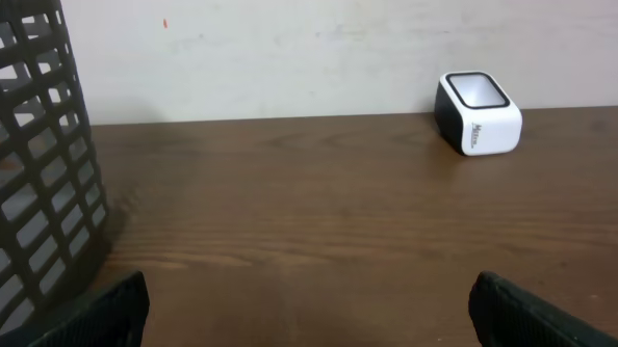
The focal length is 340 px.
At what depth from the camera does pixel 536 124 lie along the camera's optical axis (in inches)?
22.29

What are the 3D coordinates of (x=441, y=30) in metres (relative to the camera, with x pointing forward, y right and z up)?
(0.534, 0.211, 0.228)

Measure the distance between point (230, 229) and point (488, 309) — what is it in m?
0.31

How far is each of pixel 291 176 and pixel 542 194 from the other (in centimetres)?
30.5

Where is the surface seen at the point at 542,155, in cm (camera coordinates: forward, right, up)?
(47.9, 33.3, 2.6)

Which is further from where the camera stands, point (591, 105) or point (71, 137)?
point (591, 105)

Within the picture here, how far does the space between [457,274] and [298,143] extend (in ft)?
0.98

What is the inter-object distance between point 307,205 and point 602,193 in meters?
0.35

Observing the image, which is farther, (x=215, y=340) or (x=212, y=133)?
(x=212, y=133)

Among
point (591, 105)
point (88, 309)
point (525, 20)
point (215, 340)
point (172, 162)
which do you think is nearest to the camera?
point (88, 309)

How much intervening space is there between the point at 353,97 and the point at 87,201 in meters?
0.43

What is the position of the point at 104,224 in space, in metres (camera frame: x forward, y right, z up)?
(0.319, -0.195, -0.049)

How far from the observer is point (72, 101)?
26.0 centimetres

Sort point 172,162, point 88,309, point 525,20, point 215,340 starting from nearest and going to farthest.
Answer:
point 88,309, point 215,340, point 172,162, point 525,20

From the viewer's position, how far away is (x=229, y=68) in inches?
21.51

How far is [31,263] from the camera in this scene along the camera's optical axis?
22.6 cm

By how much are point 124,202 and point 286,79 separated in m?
0.31

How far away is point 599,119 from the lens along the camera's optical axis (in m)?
0.57

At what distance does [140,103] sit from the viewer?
0.57 metres

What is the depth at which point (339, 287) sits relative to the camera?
297mm

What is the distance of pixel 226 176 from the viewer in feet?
1.49

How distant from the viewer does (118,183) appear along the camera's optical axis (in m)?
0.44

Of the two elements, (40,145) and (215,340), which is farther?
(215,340)
